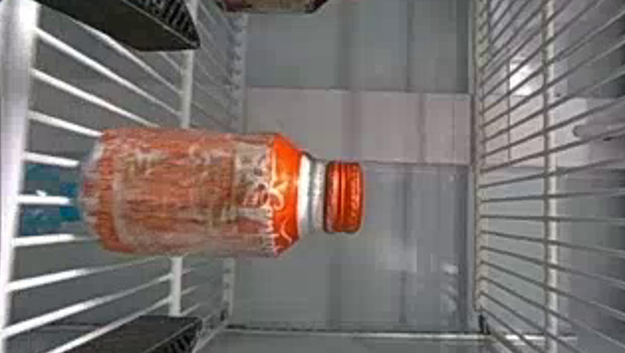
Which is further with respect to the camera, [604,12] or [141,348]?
[604,12]

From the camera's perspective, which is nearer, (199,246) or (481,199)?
(199,246)

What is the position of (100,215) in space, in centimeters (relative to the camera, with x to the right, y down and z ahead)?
(-9.6, 1.8, 20.7)

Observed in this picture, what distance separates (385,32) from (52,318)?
0.44 m

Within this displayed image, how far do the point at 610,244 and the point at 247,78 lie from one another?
47.2cm

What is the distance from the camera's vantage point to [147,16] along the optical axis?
152 millimetres

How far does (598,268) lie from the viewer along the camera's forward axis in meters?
0.47

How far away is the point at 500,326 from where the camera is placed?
0.43 meters

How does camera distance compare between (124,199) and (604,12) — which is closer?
(124,199)

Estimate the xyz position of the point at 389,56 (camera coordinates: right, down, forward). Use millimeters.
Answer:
(94, -145, 512)

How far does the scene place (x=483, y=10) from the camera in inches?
18.87

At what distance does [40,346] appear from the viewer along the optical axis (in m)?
0.44

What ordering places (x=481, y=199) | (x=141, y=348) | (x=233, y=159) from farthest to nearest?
1. (x=481, y=199)
2. (x=233, y=159)
3. (x=141, y=348)

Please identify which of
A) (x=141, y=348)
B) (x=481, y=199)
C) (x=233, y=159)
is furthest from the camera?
(x=481, y=199)

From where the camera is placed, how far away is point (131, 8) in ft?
0.48

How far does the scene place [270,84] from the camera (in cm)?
51.8

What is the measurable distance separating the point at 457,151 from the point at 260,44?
26.4 centimetres

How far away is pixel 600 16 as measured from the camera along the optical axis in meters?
0.49

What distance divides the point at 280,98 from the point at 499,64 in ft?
0.79

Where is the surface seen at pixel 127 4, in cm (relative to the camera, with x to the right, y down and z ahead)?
(-5.8, -5.4, 14.3)

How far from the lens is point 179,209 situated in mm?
203

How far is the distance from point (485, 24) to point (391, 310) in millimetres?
347
